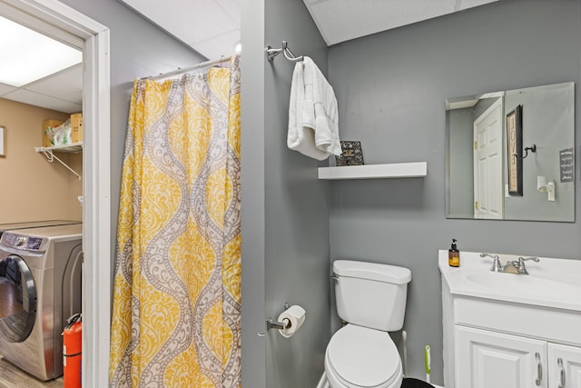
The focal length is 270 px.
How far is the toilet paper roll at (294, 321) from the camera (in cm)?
115.6
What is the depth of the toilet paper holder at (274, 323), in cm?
112.6
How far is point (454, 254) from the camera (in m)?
1.604
